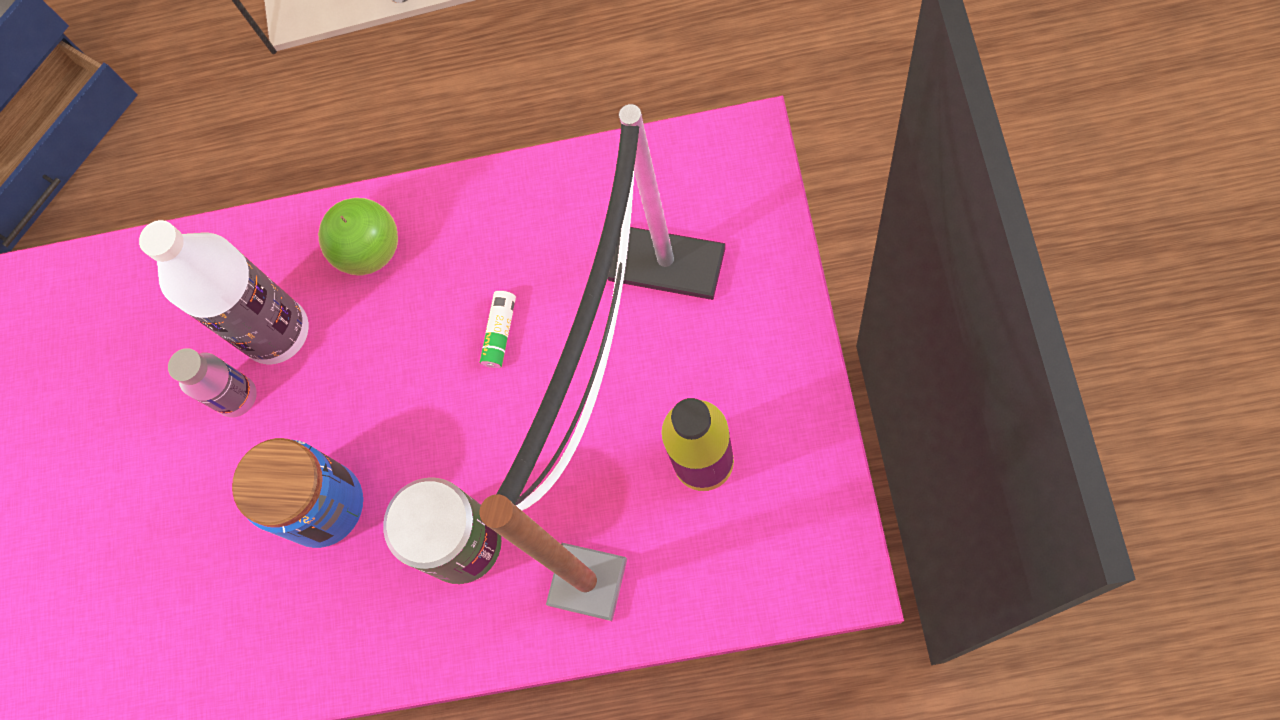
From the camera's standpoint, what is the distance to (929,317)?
4.178ft

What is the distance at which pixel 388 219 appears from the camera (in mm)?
1083

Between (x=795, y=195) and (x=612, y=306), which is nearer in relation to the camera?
(x=612, y=306)

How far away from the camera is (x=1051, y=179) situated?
2007 mm

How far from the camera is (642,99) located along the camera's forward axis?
84.72 inches

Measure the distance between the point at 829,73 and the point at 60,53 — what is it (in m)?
1.512

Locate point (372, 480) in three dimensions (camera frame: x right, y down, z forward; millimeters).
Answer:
(-246, 111, 1054)

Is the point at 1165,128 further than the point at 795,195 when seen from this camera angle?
Yes

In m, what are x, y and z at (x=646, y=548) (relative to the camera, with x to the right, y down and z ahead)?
(0.006, 0.165, 1.005)

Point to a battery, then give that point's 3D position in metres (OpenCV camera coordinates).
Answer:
(497, 329), at (-0.132, -0.028, 1.064)

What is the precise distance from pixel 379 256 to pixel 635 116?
0.361 meters

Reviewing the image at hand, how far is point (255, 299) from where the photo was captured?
1002mm

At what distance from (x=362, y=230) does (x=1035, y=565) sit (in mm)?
678

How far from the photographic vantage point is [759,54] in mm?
2152

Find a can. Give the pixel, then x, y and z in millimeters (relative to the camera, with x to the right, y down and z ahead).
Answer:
[440, 531], at (-160, 137, 919)

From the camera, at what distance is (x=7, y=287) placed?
1.164 m

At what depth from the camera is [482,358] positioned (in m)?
1.058

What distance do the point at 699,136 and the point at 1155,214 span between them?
117.8cm

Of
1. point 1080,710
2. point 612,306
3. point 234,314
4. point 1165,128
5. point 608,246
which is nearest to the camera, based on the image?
point 608,246
